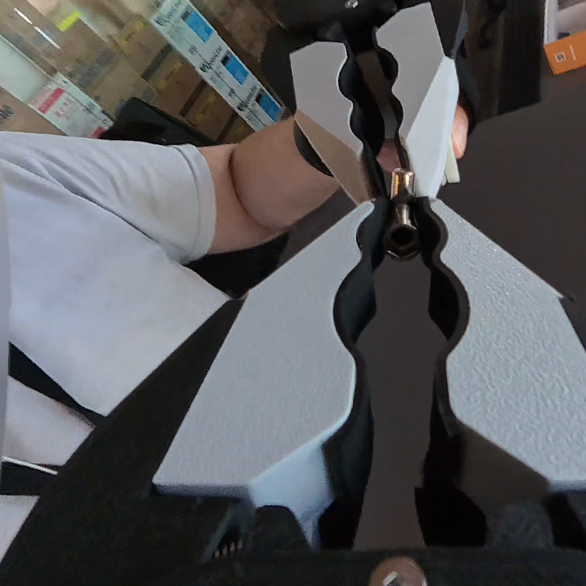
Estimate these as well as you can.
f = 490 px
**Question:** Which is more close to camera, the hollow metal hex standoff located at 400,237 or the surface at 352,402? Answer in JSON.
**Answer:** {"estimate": "surface at 352,402"}

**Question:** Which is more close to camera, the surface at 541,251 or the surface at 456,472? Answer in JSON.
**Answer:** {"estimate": "surface at 456,472"}

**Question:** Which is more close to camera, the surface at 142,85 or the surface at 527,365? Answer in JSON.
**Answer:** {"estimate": "surface at 527,365"}

